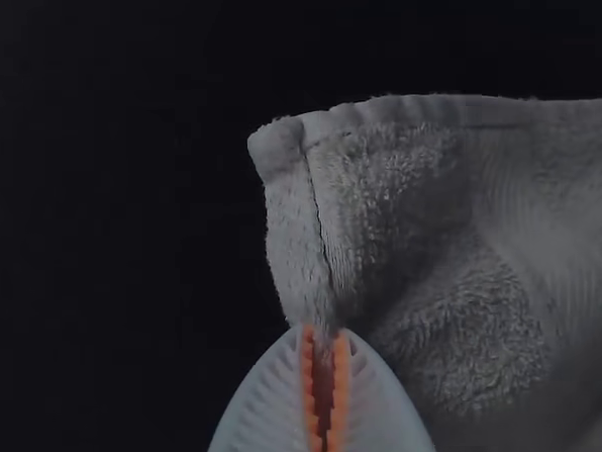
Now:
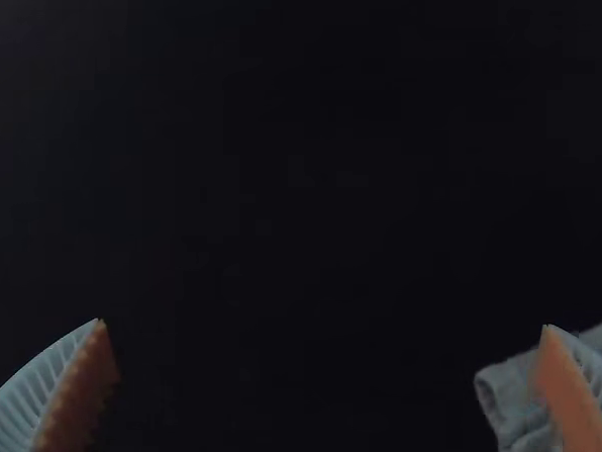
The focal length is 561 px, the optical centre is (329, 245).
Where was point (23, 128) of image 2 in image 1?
out of view
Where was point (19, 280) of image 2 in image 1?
out of view
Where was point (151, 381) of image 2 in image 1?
out of view
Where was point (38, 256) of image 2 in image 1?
out of view
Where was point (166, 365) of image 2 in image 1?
out of view
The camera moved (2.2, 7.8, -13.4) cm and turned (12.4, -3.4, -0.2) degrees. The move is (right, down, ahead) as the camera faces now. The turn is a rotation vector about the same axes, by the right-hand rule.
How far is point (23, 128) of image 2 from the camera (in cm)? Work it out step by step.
Match in image 1: out of view, so can't triangulate
Depth ≈ 33.6 cm
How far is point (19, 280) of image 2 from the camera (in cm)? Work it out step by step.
Match in image 1: out of view, so can't triangulate
Depth ≈ 28.7 cm
